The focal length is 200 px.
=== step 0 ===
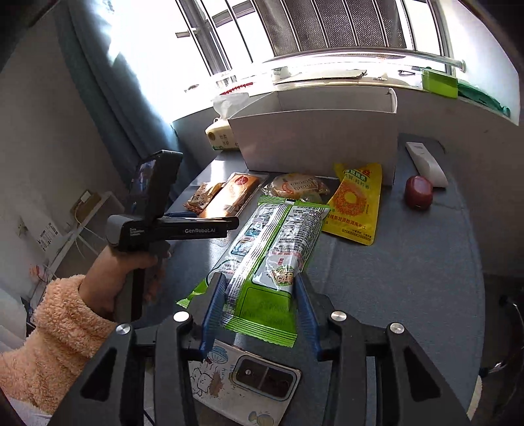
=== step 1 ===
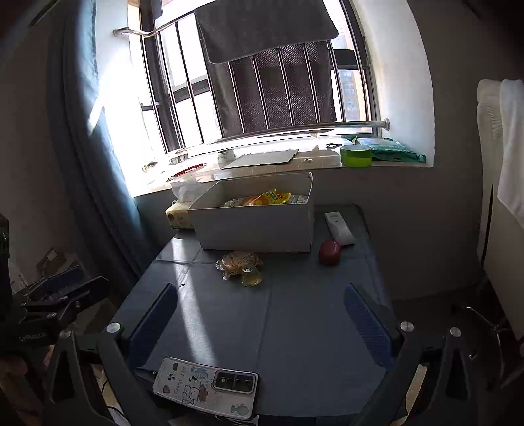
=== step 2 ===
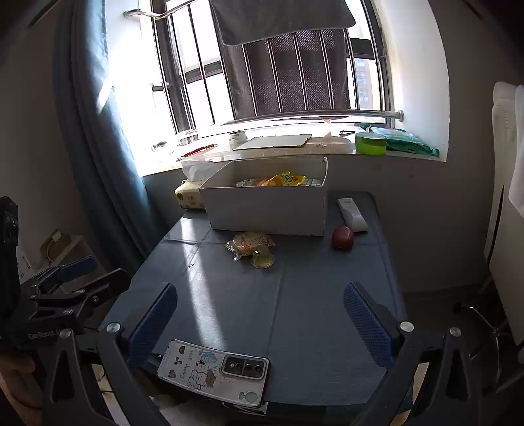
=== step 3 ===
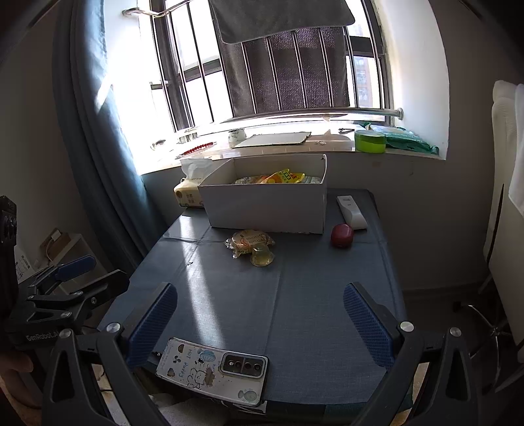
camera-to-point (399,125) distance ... 74 cm
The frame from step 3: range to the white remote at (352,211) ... 43 cm
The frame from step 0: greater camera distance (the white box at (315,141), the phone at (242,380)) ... The white box
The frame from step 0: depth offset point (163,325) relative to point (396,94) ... -23 cm
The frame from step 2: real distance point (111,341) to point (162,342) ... 28 cm
